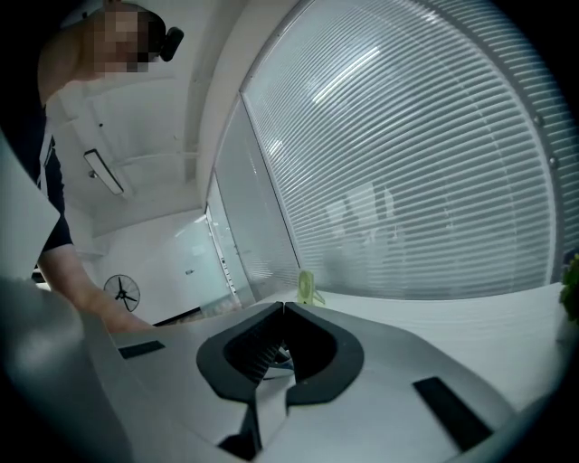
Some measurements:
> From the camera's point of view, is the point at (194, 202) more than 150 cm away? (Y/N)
Y
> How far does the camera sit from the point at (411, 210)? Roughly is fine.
about 33 cm
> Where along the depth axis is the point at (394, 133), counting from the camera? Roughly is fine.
about 30 cm
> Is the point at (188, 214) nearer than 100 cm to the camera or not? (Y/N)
N
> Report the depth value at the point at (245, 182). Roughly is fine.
about 101 cm
